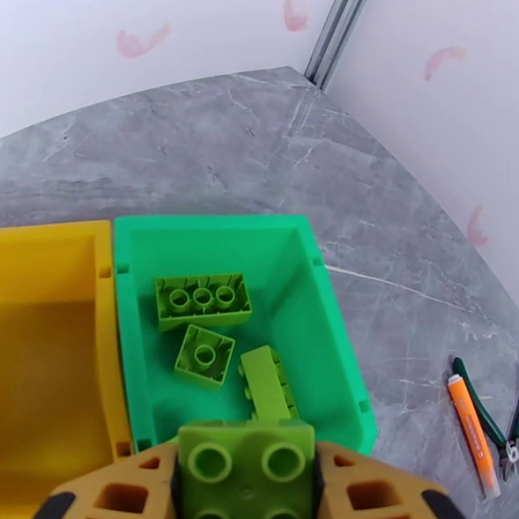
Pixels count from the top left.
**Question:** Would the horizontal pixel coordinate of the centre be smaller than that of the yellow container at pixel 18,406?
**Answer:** No.

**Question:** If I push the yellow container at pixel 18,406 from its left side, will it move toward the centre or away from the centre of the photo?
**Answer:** Toward the centre.

